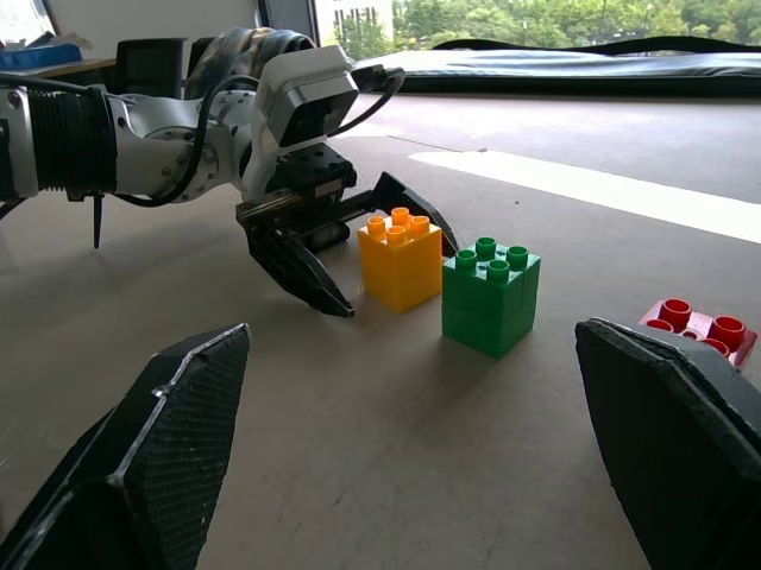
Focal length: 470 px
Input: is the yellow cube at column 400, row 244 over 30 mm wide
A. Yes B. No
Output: A. Yes
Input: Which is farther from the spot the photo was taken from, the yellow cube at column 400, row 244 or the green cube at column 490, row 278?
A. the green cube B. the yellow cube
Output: B. the yellow cube
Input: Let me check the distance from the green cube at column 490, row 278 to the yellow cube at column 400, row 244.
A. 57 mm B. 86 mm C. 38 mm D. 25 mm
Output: A. 57 mm
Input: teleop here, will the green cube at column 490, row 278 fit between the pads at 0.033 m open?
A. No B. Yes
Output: A. No
